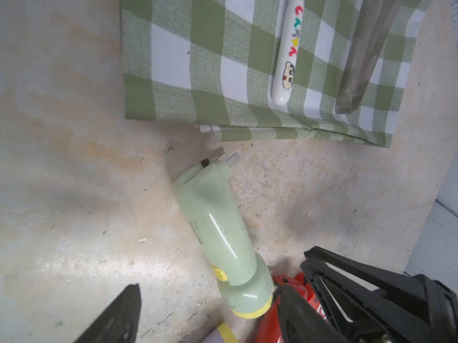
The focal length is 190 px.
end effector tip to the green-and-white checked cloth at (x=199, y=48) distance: 4.9 in
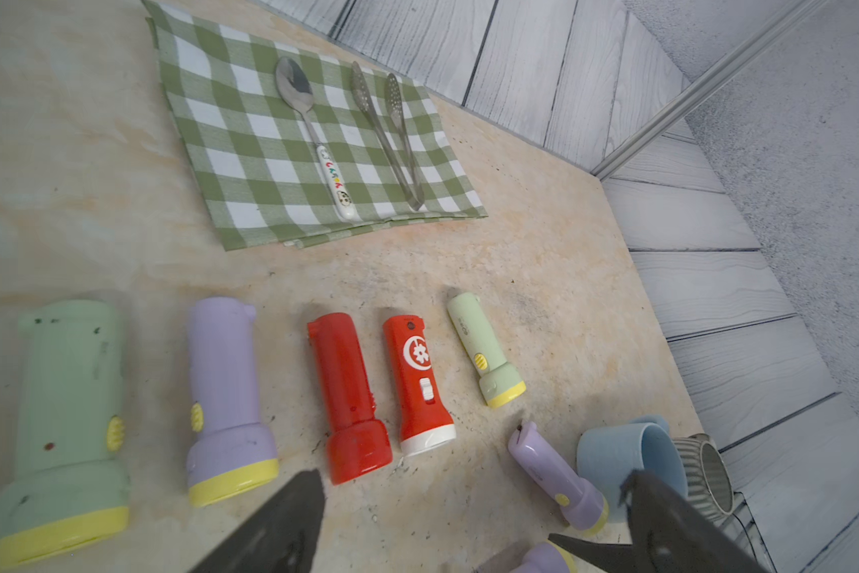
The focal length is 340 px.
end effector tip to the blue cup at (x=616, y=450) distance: 14.0 in
